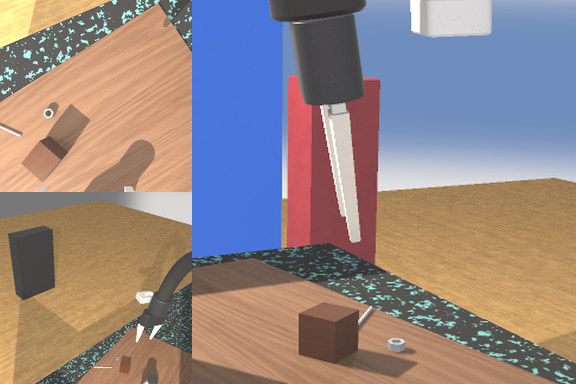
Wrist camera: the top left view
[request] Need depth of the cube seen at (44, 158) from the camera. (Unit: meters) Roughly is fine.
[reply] approximately 0.22 meters
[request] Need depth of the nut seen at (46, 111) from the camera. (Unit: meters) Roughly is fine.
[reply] approximately 0.25 meters
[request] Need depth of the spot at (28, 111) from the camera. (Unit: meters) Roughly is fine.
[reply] approximately 0.26 meters
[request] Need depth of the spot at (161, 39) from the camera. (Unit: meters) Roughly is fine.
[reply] approximately 0.25 meters
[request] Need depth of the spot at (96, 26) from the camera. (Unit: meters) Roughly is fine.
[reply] approximately 0.26 meters
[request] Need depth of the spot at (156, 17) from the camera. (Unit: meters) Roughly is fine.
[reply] approximately 0.25 meters
